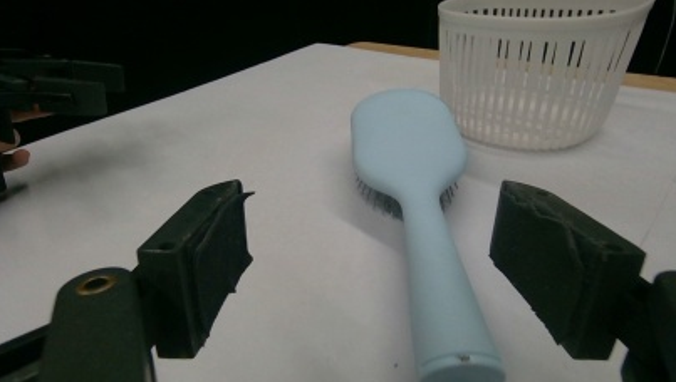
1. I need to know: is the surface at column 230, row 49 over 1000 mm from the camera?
no
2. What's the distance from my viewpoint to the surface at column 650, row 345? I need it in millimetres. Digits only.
62
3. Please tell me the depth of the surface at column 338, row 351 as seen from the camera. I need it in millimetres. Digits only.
159
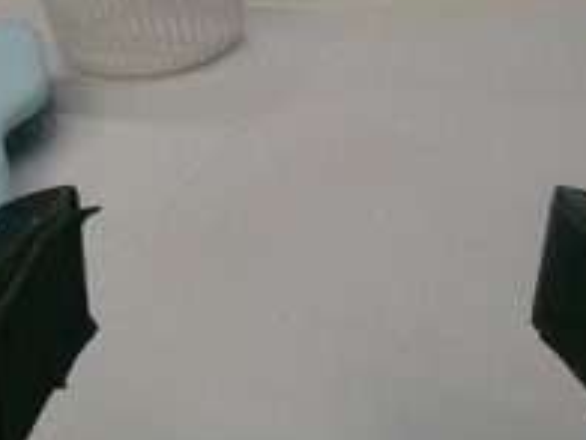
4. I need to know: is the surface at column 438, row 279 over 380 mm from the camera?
no
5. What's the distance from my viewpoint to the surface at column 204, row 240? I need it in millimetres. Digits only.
248
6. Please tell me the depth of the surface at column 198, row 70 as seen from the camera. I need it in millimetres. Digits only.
383
